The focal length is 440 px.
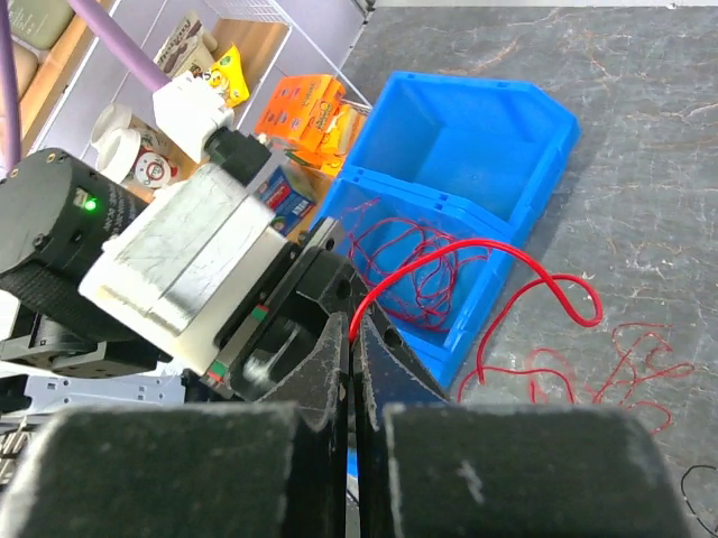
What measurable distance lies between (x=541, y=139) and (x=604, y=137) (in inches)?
2.68

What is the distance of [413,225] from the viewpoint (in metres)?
0.616

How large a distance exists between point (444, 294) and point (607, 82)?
0.321 metres

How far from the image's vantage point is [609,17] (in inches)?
21.50

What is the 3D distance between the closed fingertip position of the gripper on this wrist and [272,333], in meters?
0.028

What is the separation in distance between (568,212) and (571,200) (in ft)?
0.051

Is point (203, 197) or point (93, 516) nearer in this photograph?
point (93, 516)

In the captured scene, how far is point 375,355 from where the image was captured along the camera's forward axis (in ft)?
0.338

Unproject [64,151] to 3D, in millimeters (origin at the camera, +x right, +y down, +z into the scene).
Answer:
(-111, -45, 165)

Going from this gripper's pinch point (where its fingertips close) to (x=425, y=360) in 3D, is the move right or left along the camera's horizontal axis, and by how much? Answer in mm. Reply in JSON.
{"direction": "right", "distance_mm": 76}

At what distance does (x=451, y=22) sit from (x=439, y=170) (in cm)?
27.7

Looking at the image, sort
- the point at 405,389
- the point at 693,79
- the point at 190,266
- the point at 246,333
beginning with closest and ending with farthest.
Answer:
the point at 405,389 → the point at 190,266 → the point at 246,333 → the point at 693,79

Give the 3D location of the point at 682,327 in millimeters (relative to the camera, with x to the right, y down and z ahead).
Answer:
(304, 54, 405)

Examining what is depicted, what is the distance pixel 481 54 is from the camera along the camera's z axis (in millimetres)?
650

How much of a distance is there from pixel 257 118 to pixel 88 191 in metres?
0.637

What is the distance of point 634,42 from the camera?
517 mm

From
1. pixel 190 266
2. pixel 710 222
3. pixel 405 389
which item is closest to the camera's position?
pixel 405 389

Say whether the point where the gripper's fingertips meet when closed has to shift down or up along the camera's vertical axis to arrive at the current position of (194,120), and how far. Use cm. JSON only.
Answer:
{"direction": "up", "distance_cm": 5.8}

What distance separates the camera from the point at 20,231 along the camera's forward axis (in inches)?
6.19

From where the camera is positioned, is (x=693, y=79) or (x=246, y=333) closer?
(x=246, y=333)

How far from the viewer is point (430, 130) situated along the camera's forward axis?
64.2 cm

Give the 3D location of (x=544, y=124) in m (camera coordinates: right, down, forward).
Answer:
(0.215, -0.166, 0.499)

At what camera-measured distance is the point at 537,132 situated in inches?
20.59

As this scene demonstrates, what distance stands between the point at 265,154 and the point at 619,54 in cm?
57.5

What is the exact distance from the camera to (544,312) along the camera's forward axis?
0.483 metres

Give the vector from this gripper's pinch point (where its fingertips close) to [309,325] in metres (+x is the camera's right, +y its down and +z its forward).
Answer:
(-0.015, 0.002, 0.013)

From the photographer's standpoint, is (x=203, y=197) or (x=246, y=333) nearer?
(x=203, y=197)
